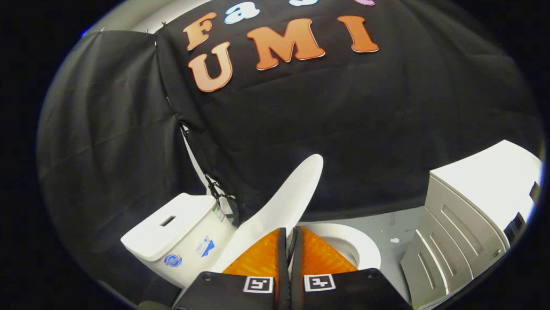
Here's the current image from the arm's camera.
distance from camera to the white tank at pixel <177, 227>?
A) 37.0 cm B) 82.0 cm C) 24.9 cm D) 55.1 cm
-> A
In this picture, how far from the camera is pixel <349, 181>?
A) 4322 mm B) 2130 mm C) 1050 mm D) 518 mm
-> C
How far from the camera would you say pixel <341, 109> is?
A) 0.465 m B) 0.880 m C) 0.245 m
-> B
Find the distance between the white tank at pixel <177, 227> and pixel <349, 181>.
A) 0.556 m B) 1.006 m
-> B
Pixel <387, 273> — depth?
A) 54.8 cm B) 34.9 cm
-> A
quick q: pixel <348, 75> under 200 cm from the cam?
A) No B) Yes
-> B
